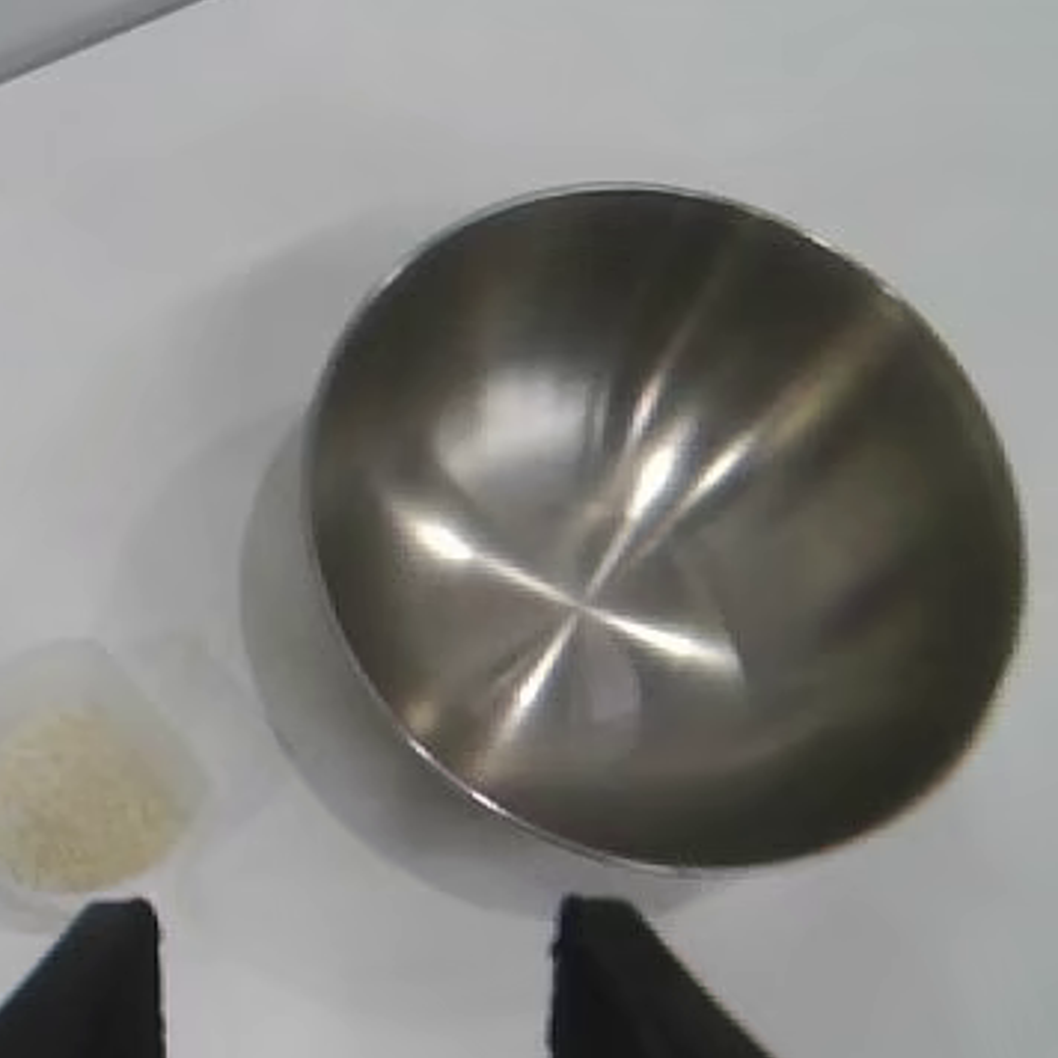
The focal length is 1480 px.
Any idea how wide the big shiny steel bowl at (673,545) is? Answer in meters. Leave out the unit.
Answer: 0.211
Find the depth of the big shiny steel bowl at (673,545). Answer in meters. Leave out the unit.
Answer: 0.507
